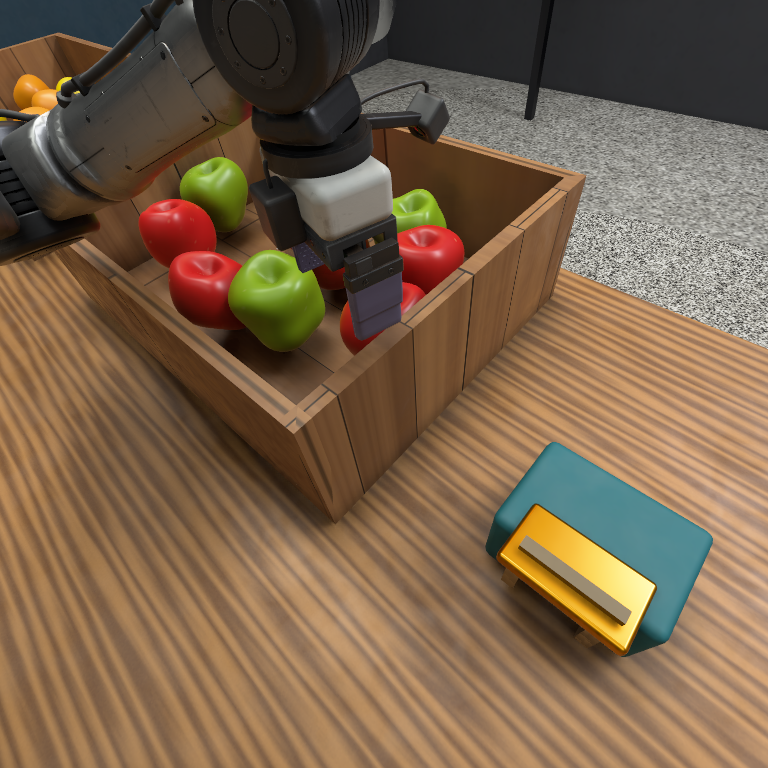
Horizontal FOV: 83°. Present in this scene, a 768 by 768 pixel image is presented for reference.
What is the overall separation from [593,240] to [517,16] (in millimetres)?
2183

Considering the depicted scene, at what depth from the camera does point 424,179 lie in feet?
2.121

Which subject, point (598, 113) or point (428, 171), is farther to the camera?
point (598, 113)

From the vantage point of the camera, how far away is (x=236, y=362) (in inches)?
14.35

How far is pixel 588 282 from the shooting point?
656mm

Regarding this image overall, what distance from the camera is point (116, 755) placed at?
1.156 feet

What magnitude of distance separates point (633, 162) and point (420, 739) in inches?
118.07

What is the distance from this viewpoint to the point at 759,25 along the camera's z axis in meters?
2.358

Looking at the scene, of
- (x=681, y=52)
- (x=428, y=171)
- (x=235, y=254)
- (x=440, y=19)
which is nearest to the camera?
(x=428, y=171)

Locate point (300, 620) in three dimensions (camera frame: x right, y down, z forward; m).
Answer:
(-0.077, 0.219, 0.403)

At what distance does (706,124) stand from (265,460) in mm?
3509

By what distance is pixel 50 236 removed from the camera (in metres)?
0.369

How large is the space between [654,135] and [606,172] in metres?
0.573

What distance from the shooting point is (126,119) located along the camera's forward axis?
0.284 m

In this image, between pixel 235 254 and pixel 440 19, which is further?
pixel 440 19

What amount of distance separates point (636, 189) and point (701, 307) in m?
0.927

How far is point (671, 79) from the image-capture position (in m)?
2.744

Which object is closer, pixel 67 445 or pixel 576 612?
pixel 576 612

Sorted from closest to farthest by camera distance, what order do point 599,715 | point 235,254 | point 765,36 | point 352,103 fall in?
point 352,103, point 599,715, point 235,254, point 765,36

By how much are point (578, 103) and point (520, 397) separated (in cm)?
342.0

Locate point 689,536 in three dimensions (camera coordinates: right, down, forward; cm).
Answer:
(23.5, 11.7, 33.5)

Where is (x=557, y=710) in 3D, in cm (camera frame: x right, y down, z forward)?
(13.8, 26.1, 34.7)

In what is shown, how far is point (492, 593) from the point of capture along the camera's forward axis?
0.403 meters
